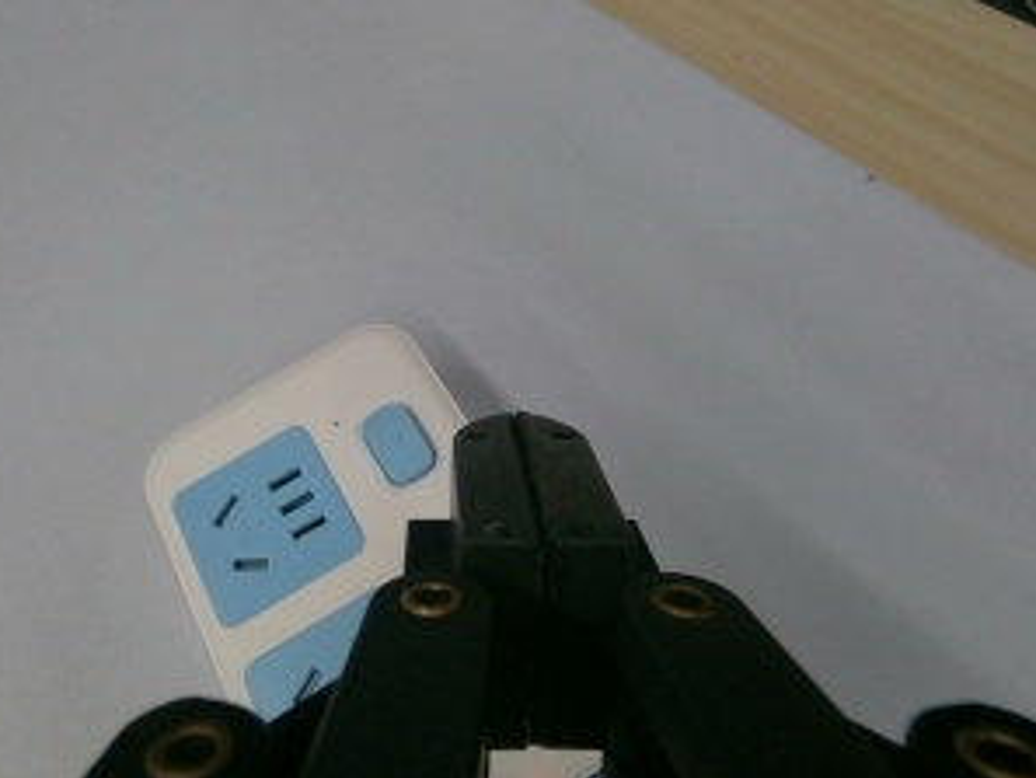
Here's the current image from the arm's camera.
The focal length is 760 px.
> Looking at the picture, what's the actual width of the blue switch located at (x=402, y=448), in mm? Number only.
12
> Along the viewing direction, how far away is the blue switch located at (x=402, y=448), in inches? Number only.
6.4
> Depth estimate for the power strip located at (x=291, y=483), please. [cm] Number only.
16.4
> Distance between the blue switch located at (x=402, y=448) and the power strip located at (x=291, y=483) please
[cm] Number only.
2.5
